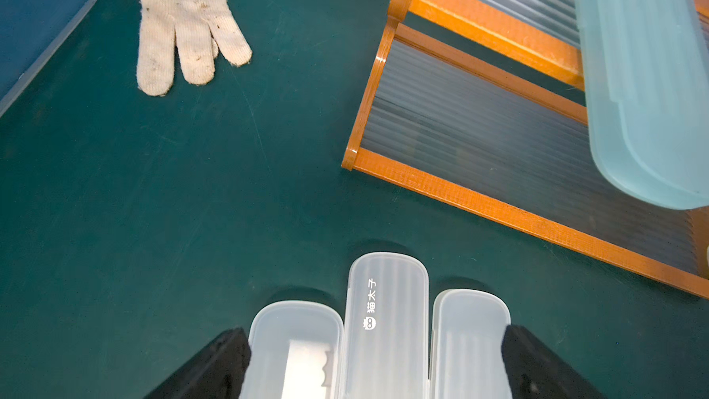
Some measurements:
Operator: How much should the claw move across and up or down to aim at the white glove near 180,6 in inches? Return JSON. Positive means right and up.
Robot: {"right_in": -7.8, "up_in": 4.5}
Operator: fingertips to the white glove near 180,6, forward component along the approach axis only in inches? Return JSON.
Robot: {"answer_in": 10.0}
